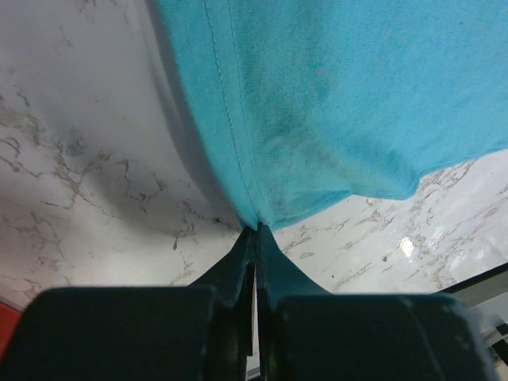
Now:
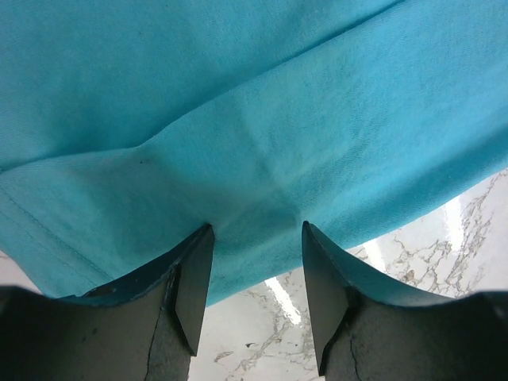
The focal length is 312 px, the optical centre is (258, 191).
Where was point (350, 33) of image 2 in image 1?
moved
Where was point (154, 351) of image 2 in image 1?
on the gripper
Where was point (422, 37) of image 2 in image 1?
out of view
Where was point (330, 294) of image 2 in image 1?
on the gripper
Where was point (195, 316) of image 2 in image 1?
on the gripper
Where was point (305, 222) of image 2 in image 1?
moved
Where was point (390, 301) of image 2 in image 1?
on the gripper
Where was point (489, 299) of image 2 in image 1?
on the gripper
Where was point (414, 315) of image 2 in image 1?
on the gripper
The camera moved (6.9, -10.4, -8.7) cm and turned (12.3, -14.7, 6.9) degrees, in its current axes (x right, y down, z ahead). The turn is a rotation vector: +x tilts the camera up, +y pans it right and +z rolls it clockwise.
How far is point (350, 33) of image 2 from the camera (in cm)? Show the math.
Same point in image 1: it moved, so can't triangulate
Depth by eye ~ 11.5 cm
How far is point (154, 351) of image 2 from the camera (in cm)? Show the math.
Same point in image 1: it moves with the camera, so can't triangulate
Depth by eye ~ 6.8 cm
